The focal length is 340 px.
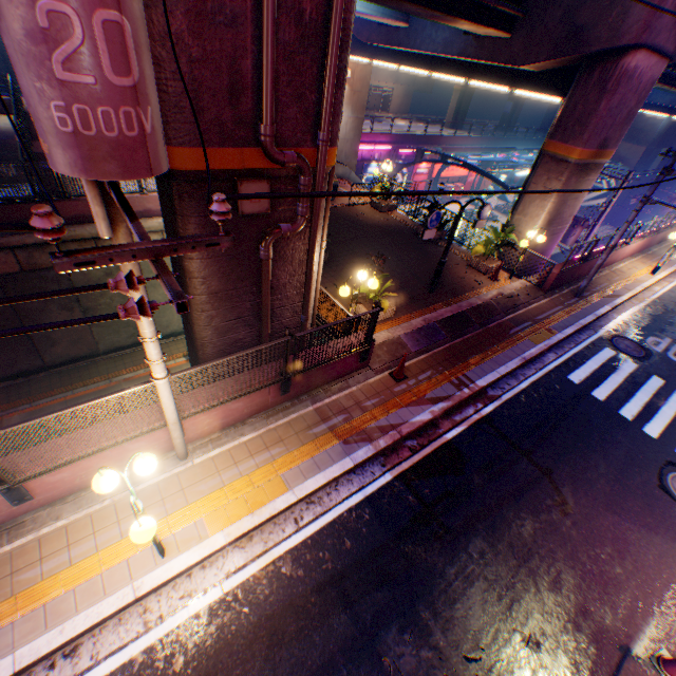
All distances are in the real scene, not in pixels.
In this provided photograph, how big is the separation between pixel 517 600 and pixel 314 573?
355 centimetres

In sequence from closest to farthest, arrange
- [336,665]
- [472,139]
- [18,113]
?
[336,665]
[18,113]
[472,139]

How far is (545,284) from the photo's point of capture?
14047 mm

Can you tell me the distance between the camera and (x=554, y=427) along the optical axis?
900cm

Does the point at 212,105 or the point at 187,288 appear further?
the point at 187,288

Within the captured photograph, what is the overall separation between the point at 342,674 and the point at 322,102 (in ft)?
28.8

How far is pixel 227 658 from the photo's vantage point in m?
4.80

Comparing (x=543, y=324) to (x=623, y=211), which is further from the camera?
(x=623, y=211)

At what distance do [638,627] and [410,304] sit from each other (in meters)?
9.00

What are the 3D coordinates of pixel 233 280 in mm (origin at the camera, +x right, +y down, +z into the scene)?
(-2144, -1186, 6965)

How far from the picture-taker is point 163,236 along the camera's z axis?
47.0 feet

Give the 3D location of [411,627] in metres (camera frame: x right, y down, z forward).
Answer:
(1.16, 4.59, 5.36)

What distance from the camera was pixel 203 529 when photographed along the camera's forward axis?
5.79 metres

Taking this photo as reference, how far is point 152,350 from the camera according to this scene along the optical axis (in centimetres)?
475

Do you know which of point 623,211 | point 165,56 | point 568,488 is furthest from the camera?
point 623,211

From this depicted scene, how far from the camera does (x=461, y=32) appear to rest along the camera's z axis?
1375cm

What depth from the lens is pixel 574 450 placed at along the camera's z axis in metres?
8.51

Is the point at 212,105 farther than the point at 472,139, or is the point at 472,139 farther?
the point at 472,139

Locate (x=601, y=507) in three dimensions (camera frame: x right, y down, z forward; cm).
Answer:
(579, 372, 743)

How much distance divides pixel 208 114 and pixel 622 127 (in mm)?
15600

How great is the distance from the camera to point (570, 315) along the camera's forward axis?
13.3m

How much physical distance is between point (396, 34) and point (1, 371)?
23037 millimetres

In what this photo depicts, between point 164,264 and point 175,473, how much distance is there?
5.62 meters
